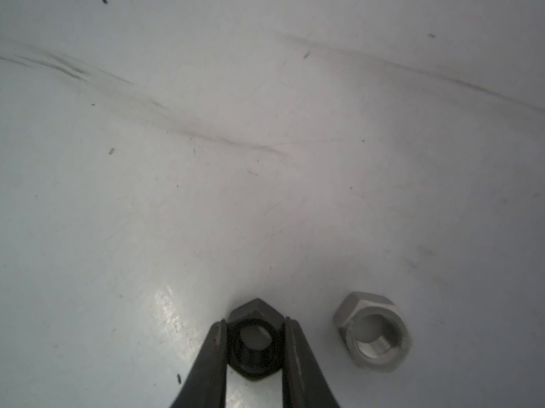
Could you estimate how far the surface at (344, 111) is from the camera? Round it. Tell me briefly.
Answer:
Estimated at 10 cm.
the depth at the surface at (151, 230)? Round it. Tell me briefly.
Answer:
Close to 10 cm.
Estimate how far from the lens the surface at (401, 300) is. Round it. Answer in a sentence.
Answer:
It's about 10 cm away.
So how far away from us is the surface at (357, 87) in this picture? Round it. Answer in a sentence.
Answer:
It's 10 cm away.
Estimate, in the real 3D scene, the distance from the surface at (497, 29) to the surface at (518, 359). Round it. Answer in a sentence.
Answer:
The distance is about 13 cm.
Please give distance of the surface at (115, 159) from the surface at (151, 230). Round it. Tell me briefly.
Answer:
4 cm or so.
